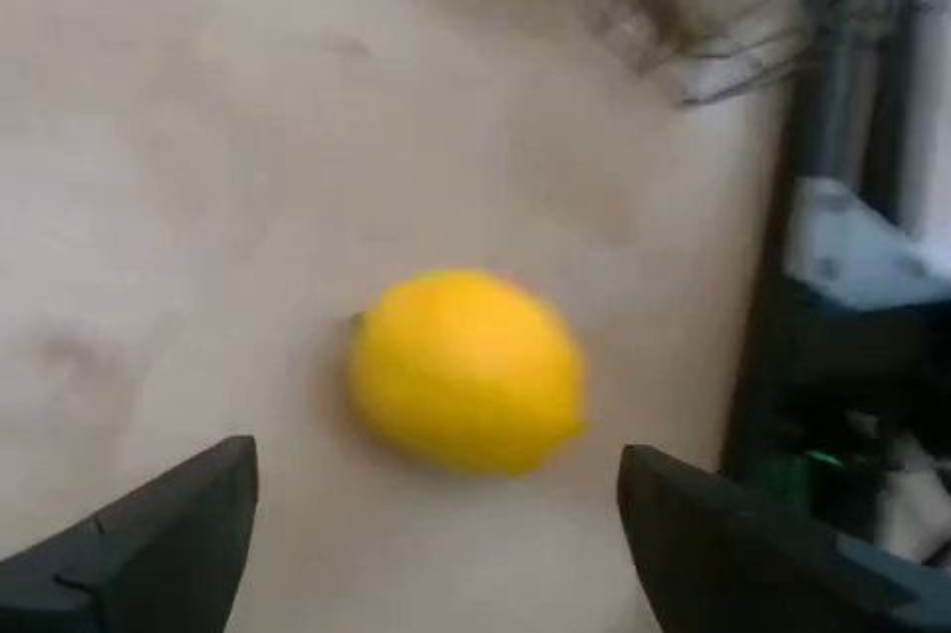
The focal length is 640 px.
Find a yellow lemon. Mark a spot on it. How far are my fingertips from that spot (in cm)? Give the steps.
Where the fingertips would meet: pixel (447, 463), depth ≈ 10.9 cm
Yellow lemon: pixel (467, 364), depth ≈ 17.1 cm
Ahead = object depth − fingertip depth = 17.1 − 10.9 = 6.2 cm
Right of the fingertips ≈ 1.1 cm
Down from the fingertips ≈ -1.6 cm
Total distance = √(ahead² + right² + down²) = √(6.2² + 1.1² + (-1.6)²) = 6.5 cm
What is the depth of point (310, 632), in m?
0.19
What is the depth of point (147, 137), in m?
0.19
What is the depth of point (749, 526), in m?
0.07
